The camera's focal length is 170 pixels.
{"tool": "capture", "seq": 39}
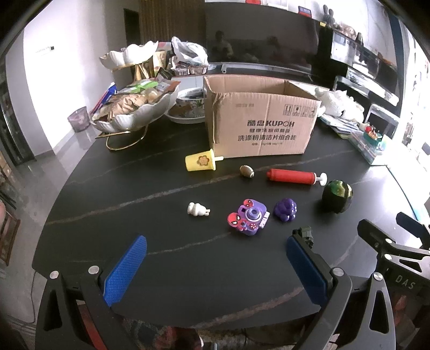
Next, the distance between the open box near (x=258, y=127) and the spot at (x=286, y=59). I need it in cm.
Around 162.0 cm
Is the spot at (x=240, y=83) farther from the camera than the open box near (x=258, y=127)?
Yep
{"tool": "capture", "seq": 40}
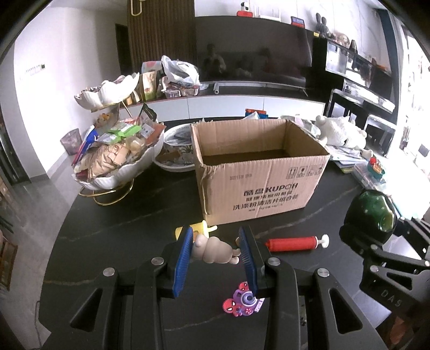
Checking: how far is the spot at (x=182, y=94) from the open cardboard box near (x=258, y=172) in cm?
Around 125.6 cm
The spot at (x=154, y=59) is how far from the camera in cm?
Around 121.1 cm
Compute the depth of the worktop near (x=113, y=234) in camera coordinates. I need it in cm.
Around 31.0 cm
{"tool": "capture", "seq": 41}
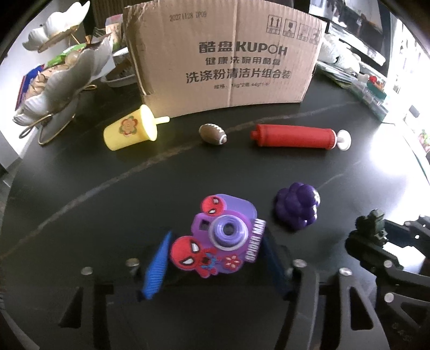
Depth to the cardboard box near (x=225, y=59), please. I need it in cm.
Around 13.7 cm
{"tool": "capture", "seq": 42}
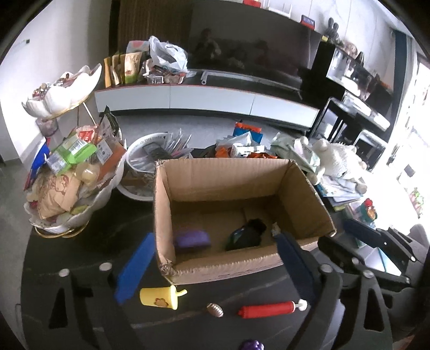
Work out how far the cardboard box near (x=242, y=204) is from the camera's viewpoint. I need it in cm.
Around 31.8 cm
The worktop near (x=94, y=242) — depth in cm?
Around 26.4 cm
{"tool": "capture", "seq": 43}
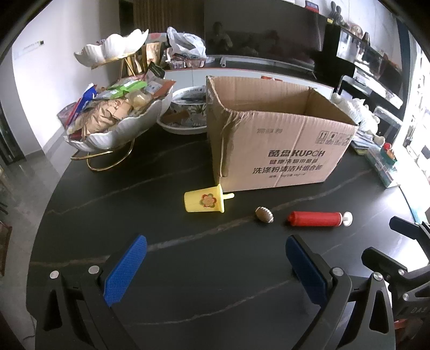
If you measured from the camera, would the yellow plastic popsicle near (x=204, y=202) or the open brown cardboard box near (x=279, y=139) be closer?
The open brown cardboard box
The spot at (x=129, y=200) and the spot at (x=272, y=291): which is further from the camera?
The spot at (x=129, y=200)
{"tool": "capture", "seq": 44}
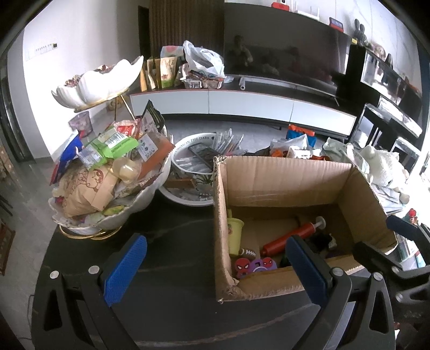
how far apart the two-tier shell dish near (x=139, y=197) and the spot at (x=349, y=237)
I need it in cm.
Around 33.1 cm
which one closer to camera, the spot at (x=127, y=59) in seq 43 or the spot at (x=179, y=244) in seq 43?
The spot at (x=179, y=244) in seq 43
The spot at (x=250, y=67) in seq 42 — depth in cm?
Around 115.6 cm
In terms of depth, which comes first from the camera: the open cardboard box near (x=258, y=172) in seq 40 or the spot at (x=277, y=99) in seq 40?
The open cardboard box near (x=258, y=172) in seq 40
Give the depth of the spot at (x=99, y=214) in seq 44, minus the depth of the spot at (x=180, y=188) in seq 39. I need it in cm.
-12.0 cm
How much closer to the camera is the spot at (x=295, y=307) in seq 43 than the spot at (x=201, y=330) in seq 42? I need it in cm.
3.6 cm
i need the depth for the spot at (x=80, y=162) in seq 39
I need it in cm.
Around 38.5 cm
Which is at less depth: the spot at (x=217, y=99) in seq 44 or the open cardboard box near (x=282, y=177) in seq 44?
The open cardboard box near (x=282, y=177) in seq 44
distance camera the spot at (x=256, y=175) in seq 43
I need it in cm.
Around 25.1 cm
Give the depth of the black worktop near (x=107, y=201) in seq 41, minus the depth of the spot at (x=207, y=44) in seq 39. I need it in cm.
-99.4 cm
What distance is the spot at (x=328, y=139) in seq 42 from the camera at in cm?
Around 158.3 cm
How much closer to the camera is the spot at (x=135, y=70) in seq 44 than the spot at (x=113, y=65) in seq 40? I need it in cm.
195.1 cm
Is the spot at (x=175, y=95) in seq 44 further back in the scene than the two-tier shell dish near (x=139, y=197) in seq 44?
Yep
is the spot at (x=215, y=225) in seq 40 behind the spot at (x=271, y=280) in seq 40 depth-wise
Yep
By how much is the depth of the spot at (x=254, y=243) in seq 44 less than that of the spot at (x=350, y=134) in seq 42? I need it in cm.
101.2 cm
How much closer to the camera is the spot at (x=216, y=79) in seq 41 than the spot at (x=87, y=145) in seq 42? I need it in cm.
7.6 cm
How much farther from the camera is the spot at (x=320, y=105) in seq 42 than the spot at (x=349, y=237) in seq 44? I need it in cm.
100.8 cm
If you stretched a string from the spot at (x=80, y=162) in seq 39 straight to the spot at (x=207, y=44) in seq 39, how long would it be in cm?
Around 151.5 cm
